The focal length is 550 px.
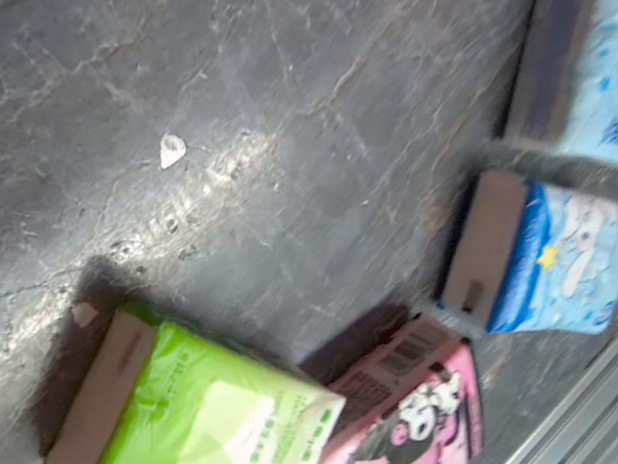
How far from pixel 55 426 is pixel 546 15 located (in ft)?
0.69

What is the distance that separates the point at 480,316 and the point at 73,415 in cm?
15.0

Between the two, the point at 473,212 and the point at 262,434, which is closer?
the point at 262,434

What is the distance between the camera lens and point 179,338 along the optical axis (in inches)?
5.28

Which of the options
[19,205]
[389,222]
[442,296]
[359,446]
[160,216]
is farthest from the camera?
[442,296]

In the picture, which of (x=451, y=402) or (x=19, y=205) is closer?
(x=19, y=205)

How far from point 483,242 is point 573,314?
0.153ft

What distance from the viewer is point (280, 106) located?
0.17 meters

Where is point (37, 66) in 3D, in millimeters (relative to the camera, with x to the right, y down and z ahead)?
(-63, -36, 116)

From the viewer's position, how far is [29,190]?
0.12 metres

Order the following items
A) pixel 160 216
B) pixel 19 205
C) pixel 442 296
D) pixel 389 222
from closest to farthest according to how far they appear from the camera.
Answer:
1. pixel 19 205
2. pixel 160 216
3. pixel 389 222
4. pixel 442 296

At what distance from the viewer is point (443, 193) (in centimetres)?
22.7

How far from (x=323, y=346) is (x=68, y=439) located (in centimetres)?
9.8

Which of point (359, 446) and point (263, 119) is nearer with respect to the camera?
point (263, 119)

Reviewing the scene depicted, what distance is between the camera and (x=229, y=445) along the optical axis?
0.489ft

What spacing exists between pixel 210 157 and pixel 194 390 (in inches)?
2.35

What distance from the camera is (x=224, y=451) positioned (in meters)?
0.15

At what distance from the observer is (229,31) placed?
0.15 m

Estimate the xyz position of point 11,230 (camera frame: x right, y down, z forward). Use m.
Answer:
(-0.072, 0.000, 0.122)

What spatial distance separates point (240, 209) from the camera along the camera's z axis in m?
0.17

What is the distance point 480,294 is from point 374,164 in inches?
2.52

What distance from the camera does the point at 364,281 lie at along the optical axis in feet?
0.70

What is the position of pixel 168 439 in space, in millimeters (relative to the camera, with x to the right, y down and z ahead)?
(-35, 49, 135)
